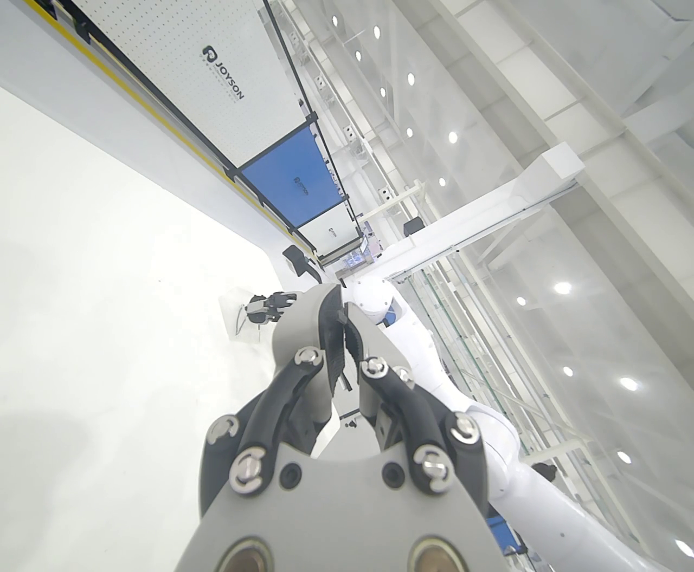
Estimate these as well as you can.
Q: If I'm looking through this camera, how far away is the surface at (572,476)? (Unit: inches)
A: 145 in.
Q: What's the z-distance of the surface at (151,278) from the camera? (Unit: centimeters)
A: 33 cm.
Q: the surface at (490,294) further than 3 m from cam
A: Yes.
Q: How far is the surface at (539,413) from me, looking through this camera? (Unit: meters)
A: 3.83 m.
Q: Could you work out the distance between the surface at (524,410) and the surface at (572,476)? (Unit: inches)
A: 40 in.
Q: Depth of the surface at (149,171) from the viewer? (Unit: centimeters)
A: 114 cm.
